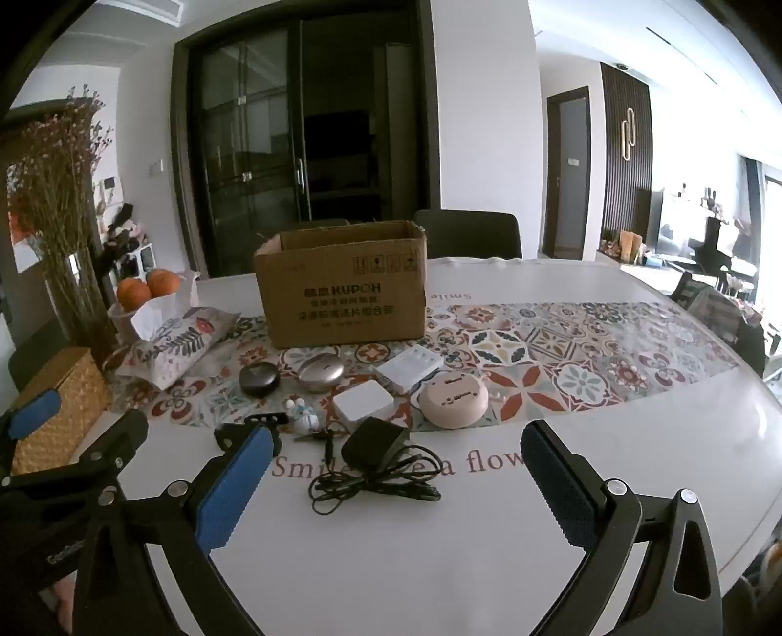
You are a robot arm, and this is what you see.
between the open cardboard box located at <342, 298> and the silver oval case located at <320, 374>, the smaller one irl is the silver oval case.
Taking the fabric tissue pouch as reference, the open cardboard box located at <342, 298> appears on the right side in the photo.
Toward the small figurine, the open cardboard box located at <342, 298> must move in the image in this vertical direction: down.
The side of the image the fabric tissue pouch must move toward to reach the silver oval case located at <320, 374> is the right.
Horizontal move in the image needed to bring the small figurine to the fabric tissue pouch: left.
